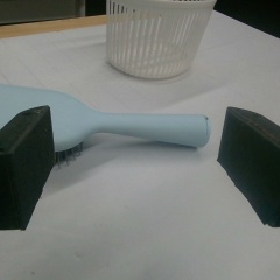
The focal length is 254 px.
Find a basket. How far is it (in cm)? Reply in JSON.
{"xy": [158, 35], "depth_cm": 28.3}
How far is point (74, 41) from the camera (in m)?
0.387
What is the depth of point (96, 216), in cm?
17.7
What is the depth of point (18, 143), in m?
0.077
